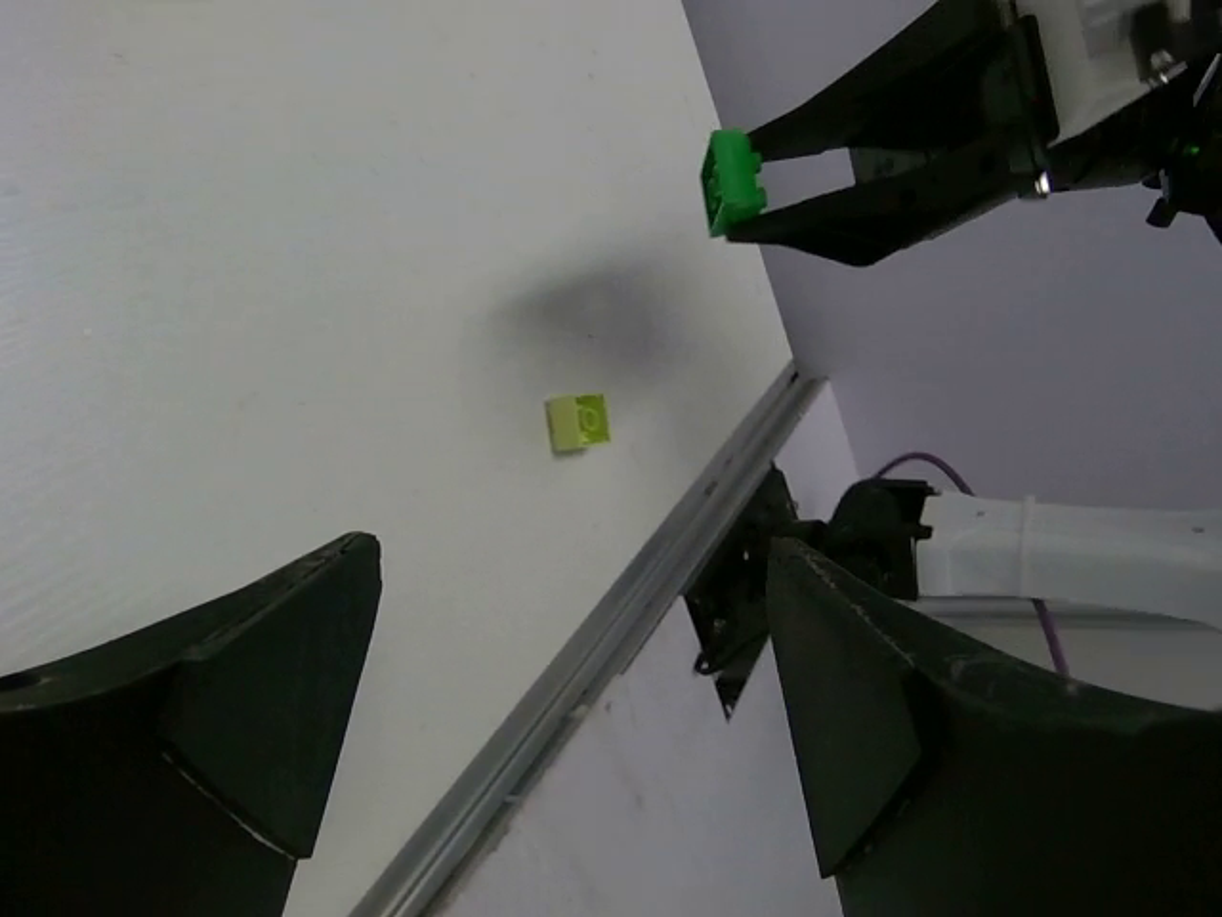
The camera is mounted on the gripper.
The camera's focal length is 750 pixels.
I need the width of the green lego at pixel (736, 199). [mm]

I'd estimate 26 millimetres.

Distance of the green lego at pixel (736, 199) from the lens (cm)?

34.0 centimetres.

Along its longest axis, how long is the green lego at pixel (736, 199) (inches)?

Around 1.6 inches long.

